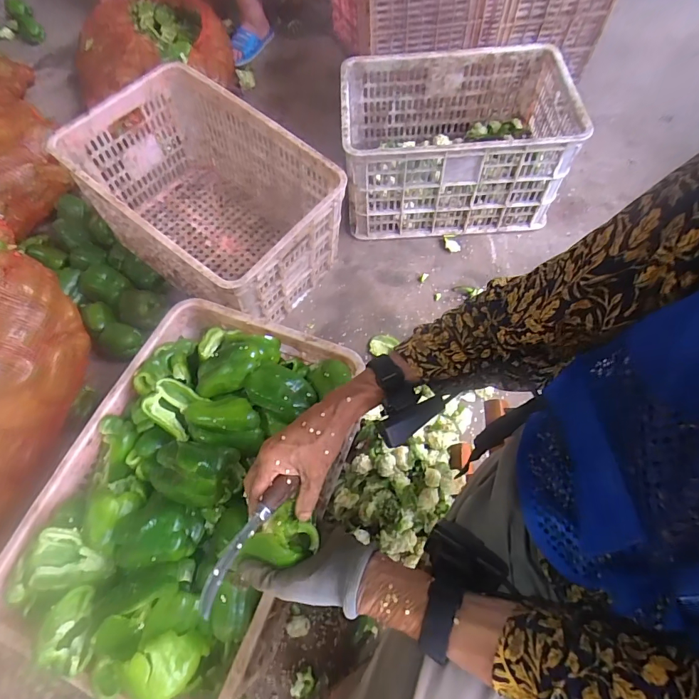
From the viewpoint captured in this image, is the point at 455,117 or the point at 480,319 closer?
the point at 480,319

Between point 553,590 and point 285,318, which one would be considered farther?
point 285,318

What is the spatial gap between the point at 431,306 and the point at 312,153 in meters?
0.478

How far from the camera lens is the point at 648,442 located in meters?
0.286

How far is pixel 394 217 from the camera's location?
115.7cm

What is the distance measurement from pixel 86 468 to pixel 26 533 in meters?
0.108

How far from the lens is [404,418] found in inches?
16.16

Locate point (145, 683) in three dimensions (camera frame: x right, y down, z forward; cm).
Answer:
(-22.4, 36.6, 45.3)

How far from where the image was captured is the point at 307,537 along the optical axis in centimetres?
43.0

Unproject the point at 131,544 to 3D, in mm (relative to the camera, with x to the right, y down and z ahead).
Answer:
(-278, 249, 526)

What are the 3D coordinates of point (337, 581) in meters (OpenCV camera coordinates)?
(-0.011, 0.215, 0.383)

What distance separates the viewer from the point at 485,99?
4.075ft

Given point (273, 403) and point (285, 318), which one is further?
point (285, 318)

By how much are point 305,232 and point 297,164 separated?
0.238 meters

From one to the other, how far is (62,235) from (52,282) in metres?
0.453

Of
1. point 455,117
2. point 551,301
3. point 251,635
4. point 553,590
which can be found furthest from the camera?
point 455,117

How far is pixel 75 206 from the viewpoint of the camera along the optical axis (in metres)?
1.341

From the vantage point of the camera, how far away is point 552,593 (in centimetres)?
37.2

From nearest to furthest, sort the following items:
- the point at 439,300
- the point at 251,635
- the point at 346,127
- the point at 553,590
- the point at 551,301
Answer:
1. the point at 551,301
2. the point at 553,590
3. the point at 251,635
4. the point at 346,127
5. the point at 439,300

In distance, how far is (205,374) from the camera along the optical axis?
2.106 ft

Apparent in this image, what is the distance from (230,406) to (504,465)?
368 mm

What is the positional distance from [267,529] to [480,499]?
0.733 feet

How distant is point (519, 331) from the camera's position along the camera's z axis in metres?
0.368
